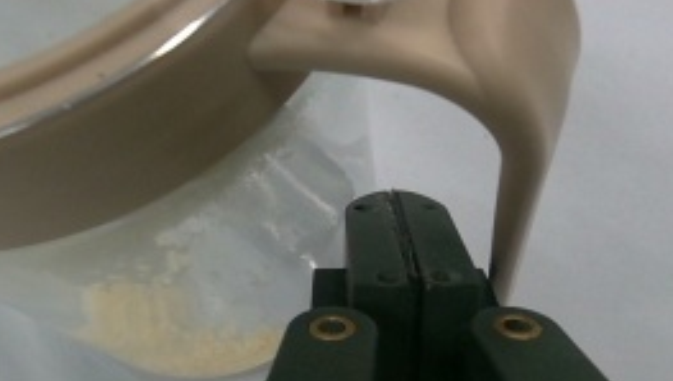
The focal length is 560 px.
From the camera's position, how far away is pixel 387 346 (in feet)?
0.24

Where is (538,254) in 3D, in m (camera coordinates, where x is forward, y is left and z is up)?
(0.126, -0.046, -0.015)

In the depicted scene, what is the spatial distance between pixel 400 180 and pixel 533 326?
0.231 feet

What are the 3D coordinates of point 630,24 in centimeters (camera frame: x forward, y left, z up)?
(15.5, -8.2, 4.6)

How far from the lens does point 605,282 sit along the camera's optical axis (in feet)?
0.40

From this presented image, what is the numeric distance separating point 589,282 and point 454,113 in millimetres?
55

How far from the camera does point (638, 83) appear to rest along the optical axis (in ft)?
0.48

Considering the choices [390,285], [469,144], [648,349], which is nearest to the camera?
[390,285]

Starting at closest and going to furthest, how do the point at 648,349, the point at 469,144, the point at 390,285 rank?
the point at 390,285, the point at 648,349, the point at 469,144

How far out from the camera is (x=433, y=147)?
0.14 m

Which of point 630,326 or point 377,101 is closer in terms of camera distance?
point 630,326

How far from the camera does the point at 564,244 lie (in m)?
0.13

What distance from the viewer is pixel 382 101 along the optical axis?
15.4 centimetres

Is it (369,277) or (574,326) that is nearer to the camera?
(369,277)

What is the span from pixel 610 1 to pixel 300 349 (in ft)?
0.48

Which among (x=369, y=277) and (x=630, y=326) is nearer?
(x=369, y=277)

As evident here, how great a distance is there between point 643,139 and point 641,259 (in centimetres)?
3.3

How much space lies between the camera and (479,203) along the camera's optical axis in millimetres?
133

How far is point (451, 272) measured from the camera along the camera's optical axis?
7.6 cm

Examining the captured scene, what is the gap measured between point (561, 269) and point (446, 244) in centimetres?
5.4

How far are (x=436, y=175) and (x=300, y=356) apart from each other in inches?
3.37

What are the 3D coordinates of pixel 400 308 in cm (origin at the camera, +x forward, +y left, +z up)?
(7.4, -0.9, -1.6)

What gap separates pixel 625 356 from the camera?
0.11 m
